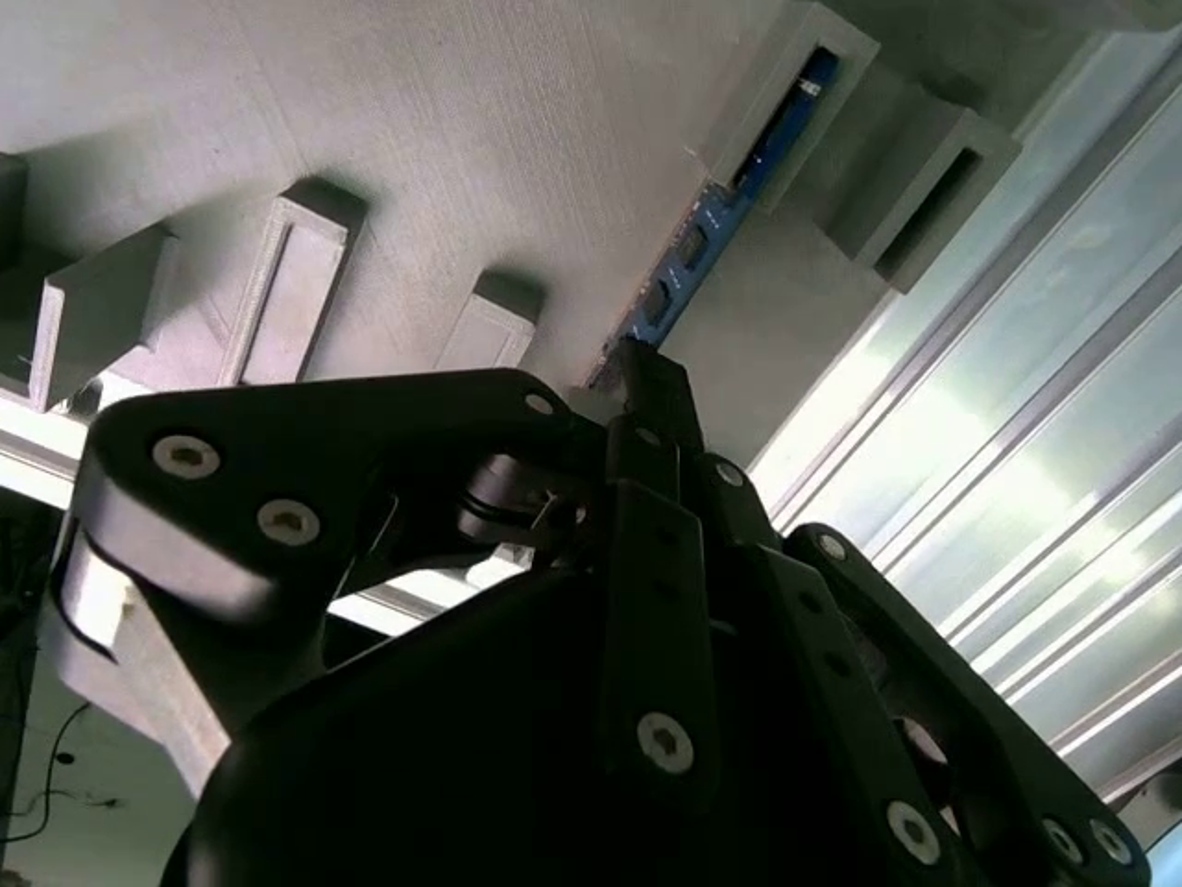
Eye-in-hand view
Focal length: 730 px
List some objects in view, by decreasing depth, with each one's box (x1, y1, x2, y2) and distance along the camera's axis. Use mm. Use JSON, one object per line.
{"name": "gray plastic slot holder", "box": [436, 272, 545, 371], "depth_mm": 175}
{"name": "gray plastic slot holder", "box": [220, 179, 368, 386], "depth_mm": 164}
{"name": "gray plastic slot holder", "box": [693, 2, 879, 213], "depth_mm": 142}
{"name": "gray plastic slot holder", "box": [827, 87, 1021, 292], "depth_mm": 141}

